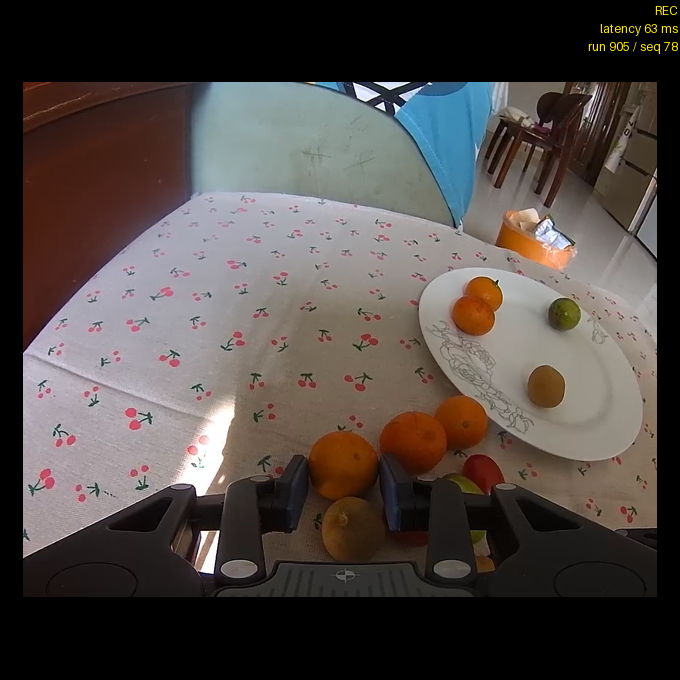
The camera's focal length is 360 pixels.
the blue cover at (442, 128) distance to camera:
31.3 centimetres.
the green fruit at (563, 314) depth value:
27.1 centimetres.
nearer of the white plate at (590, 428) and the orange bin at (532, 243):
The white plate.
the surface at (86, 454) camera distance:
14.9 centimetres.
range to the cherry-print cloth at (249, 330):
23.2 centimetres.
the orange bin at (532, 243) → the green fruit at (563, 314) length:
52.2 centimetres.
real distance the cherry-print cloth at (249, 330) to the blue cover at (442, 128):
27.5 centimetres.
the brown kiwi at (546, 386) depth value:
20.6 centimetres.
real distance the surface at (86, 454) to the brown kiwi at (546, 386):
27.3 centimetres.
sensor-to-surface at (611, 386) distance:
23.8 centimetres.
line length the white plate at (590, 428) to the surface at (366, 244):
25.3 centimetres.
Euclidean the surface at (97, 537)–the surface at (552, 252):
85.1 centimetres.
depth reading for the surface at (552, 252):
68.9 centimetres.
